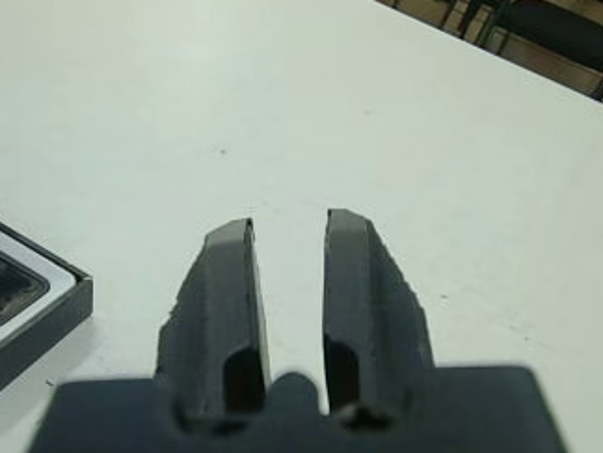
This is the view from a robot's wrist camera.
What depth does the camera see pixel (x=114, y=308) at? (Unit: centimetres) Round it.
23 centimetres.
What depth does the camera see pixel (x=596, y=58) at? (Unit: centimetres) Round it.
210 centimetres.
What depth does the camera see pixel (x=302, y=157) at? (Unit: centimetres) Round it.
35 centimetres.
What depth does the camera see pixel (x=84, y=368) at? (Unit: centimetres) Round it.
20 centimetres.
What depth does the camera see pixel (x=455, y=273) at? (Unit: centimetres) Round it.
30 centimetres.
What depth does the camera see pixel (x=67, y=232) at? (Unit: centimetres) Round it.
25 centimetres.
